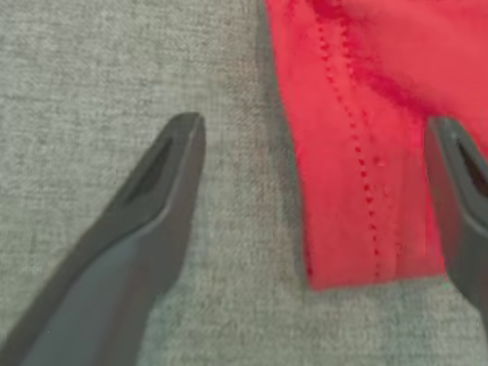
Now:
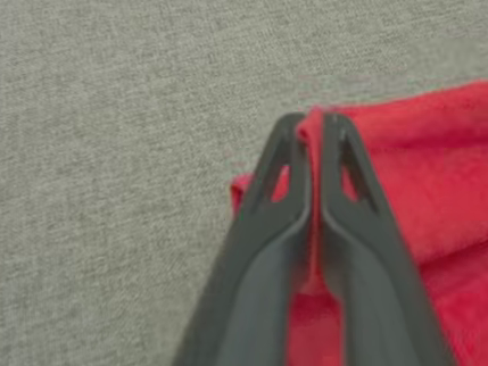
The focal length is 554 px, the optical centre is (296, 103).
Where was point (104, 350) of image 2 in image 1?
out of view
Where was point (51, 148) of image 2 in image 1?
out of view
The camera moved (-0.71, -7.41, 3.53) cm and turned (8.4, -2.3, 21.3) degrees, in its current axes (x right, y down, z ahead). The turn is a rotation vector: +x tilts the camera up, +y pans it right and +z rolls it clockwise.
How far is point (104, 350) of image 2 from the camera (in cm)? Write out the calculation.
In image 1: out of view, so can't triangulate
Depth by eye: about 12.1 cm
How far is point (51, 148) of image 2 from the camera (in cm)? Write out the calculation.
In image 1: out of view, so can't triangulate
Depth by eye: about 15.4 cm
